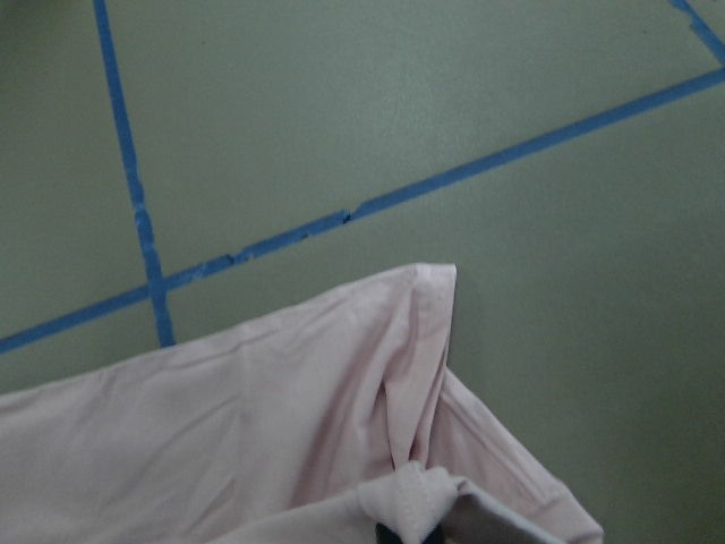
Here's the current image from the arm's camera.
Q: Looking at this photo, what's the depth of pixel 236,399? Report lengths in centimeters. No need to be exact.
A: 29 cm.
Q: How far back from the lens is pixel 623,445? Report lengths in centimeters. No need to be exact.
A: 26 cm.
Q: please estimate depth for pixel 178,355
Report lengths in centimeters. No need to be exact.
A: 31 cm.
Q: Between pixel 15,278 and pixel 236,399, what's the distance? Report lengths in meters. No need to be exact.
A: 0.18 m.
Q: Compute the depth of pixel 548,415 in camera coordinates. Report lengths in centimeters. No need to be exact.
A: 27 cm.
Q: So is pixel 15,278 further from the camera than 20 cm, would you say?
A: Yep.
